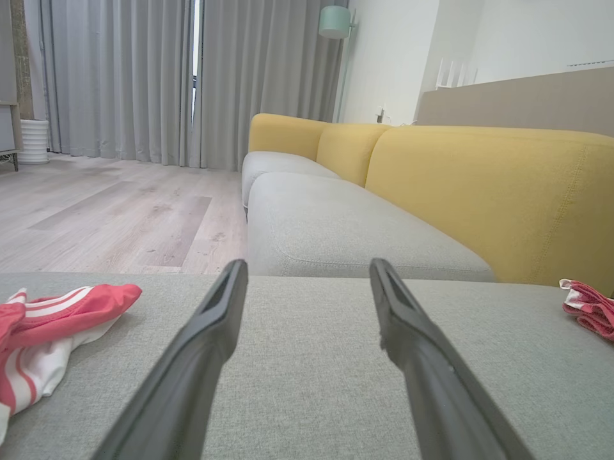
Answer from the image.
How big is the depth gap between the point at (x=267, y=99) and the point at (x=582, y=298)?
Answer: The point at (x=267, y=99) is farther by 10 ft.
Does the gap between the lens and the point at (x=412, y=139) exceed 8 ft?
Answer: No.
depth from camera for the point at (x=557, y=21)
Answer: Roughly 4 ft from the viewpoint.
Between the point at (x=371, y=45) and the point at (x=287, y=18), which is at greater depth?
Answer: The farther one is the point at (x=287, y=18).
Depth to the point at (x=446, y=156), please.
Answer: Its depth is about 4 ft.
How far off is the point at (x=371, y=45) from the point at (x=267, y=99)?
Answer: 4 ft or so.
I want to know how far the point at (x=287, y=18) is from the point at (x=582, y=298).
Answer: Approximately 12 ft.
